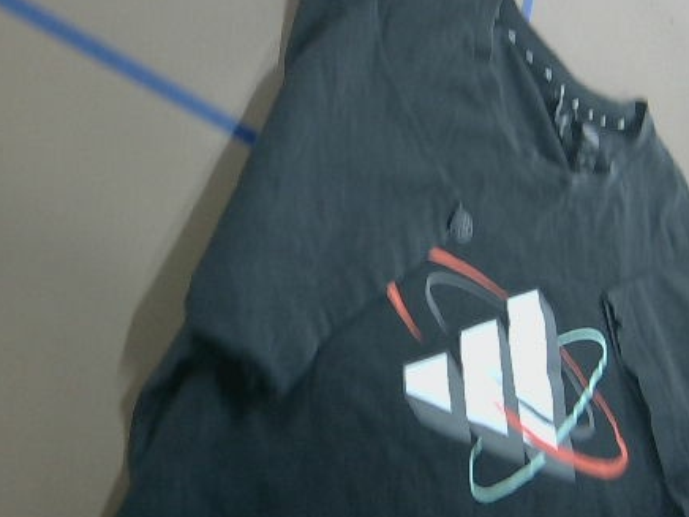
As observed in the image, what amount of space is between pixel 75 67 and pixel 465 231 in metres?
0.262

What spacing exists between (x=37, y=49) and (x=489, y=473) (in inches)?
13.95

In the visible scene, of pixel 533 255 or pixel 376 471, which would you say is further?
pixel 533 255

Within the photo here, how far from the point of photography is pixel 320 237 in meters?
0.417

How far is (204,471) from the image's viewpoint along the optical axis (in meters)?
0.360

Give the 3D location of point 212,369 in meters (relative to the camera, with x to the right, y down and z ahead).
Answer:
(-0.065, 0.055, 0.367)

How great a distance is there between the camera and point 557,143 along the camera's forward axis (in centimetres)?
54.9

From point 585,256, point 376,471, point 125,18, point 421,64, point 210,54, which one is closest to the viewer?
point 125,18

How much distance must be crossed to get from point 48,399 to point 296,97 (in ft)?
0.666

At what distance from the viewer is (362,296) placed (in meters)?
0.430

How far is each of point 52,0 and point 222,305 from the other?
0.167m

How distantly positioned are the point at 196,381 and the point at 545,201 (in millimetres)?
299

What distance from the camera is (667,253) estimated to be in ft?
1.972

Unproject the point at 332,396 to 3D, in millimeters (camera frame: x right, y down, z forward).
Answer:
(-7, 76, 409)

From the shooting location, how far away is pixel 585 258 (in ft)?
1.819

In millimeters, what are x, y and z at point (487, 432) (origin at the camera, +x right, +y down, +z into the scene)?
(91, 111, 474)

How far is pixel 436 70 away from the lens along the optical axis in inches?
19.25

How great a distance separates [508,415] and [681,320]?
202 mm

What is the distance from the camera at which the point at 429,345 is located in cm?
45.5

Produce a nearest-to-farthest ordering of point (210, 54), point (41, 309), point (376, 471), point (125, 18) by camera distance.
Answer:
point (41, 309) → point (125, 18) → point (210, 54) → point (376, 471)

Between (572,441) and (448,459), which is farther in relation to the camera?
(572,441)

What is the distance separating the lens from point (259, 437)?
1.244 feet

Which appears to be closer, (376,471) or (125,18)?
(125,18)
